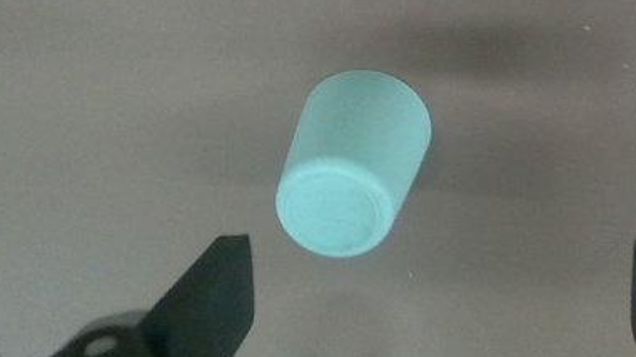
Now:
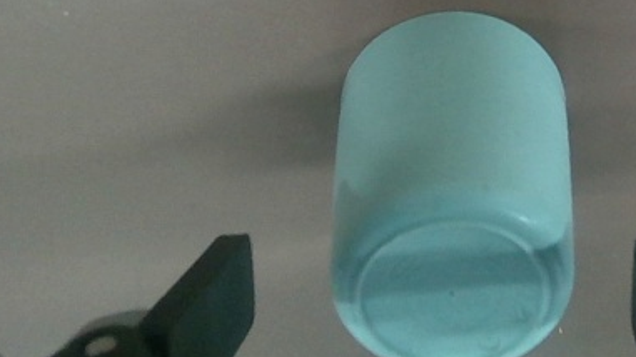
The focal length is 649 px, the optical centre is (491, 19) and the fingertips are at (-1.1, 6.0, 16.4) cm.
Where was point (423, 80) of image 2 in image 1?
[344, 107]
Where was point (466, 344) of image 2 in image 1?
[335, 240]
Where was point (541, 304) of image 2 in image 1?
[374, 226]
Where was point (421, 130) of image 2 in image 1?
[335, 131]
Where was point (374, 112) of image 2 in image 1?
[316, 118]
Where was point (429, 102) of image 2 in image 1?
[344, 119]
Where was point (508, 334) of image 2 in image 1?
[356, 238]
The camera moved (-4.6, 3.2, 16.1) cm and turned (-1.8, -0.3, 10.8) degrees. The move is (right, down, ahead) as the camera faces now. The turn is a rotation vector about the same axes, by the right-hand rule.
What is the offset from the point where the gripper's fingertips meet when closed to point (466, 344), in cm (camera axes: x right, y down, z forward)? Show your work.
Same point in image 1: (335, 240)
Lens distortion: small
With the camera's turn undone = (335, 240) rotated by (1.8, 0.3, -10.8) degrees = (382, 242)
Shift in y = 242 - 344 = -102 px
Pixels from centre = 242 - 19 = 223 px
Depth = (focal length * move down - pixels from centre * move ahead) / shift = (649 * 3.2 - 223 * 16.1) / (-102) = (2076.8 - 3590.3) / (-102) = -1513.5 / (-102) = 14.8 cm
Right of the camera = (x - centre x) * depth / focal length = (466 - 491) * 14.8 / 649 = -0.6 cm
Down from the camera = (y - centre y) * depth / focal length = (344 - 19) * 14.8 / 649 = 7.4 cm
From the fingertips = (right, down, depth) - fingertips = (-0.6, 7.4, 14.8) - (-1.1, 6.0, 16.4) = (0.5, 1.4, -1.6) cm
Would the fingertips close on that exact spot? maybe
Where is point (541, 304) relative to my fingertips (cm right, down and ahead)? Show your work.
Same point in image 1: (374, 226)
Lens distortion: small
With the camera's turn undone = (374, 226) rotated by (1.8, 0.3, -10.8) degrees = (417, 221)
Shift in x = 417 - 541 = -124 px
Pixels from centre = 417 - 491 = -74 px
Depth = (focal length * move right - pixels from centre * move ahead) / shift = (649 * (-4.6) - (-74) * 16.1) / (-124) = (-2985.4 - (-1191.4)) / (-124) = -1794 / (-124) = 14.5 cm
Right of the camera = (x - centre x) * depth / focal length = (541 - 491) * 14.5 / 649 = 1.1 cm
Down from the camera = (y - centre y) * depth / focal length = (304 - 19) * 14.5 / 649 = 6.4 cm
From the fingertips = (right, down, depth) - fingertips = (1.1, 6.4, 14.5) - (-1.1, 6.0, 16.4) = (2.2, 0.4, -1.9) cm
Would the fingertips close on that exact spot? maybe
